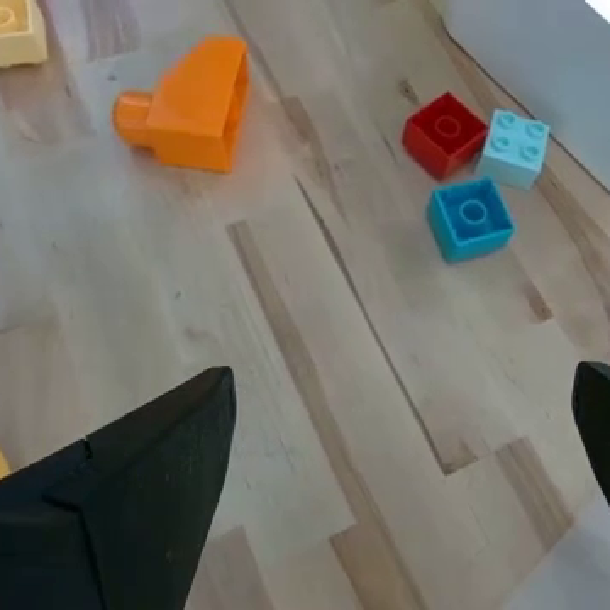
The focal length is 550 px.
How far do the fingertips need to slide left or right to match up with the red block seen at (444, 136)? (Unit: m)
0.030 meters right
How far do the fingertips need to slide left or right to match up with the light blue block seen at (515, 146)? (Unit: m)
0.068 meters right
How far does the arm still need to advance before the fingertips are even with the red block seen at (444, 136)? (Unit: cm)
20.2 centimeters
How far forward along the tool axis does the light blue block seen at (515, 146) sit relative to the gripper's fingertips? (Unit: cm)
20.4 centimeters
